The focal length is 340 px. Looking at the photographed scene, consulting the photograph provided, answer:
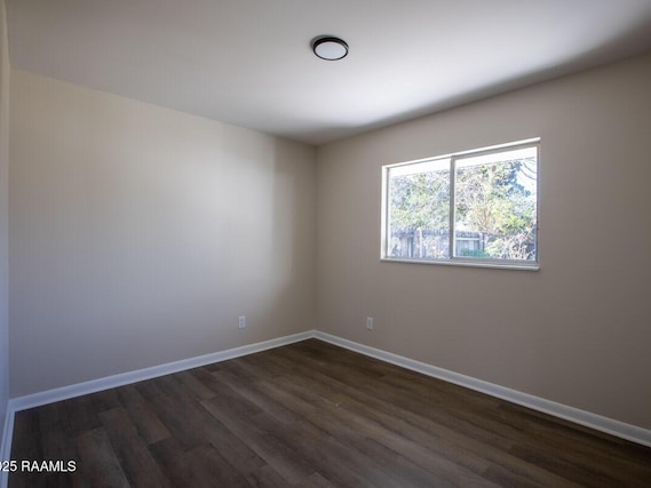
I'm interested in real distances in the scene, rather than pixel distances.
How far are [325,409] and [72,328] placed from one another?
2.09 meters

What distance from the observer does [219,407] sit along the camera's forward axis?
102 inches

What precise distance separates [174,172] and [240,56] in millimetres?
1423

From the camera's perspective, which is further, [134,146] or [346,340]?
[346,340]

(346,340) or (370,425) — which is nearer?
(370,425)

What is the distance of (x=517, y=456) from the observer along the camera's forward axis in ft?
6.42

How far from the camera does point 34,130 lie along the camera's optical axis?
8.53 feet

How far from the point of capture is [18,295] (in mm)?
2545

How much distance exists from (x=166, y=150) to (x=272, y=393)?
2403mm

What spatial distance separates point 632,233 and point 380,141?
2.34 m

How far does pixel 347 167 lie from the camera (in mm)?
4039

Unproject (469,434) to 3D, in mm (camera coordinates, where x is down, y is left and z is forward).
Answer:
(1263, -957, 2186)

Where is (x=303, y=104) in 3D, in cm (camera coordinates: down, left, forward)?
(-127, 19, 307)

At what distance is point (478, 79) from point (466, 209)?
108 centimetres

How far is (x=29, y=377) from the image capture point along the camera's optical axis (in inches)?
102

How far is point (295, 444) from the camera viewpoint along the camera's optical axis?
6.96 ft

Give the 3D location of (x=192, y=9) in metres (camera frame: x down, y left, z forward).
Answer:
(-1.28, 0.72, 1.87)

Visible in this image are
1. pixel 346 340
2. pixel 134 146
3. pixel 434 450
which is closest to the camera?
pixel 434 450

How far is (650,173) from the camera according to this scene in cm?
203

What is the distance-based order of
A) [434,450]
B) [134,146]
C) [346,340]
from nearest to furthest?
[434,450]
[134,146]
[346,340]

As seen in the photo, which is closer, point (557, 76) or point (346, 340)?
point (557, 76)

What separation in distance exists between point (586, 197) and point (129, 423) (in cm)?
352

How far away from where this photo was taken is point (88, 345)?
2825mm
